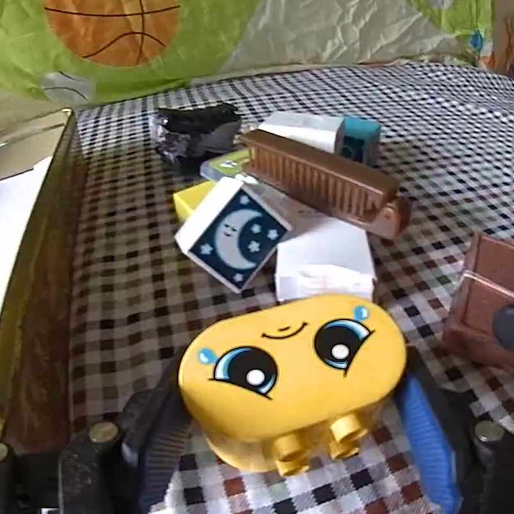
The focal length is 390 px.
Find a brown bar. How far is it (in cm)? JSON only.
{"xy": [351, 191], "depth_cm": 17.0}
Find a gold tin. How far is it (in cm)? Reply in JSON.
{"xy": [24, 409], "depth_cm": 9.3}
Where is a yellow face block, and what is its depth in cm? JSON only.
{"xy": [280, 385], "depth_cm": 9.4}
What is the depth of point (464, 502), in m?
0.061
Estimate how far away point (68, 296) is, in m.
0.172
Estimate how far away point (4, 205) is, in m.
0.240
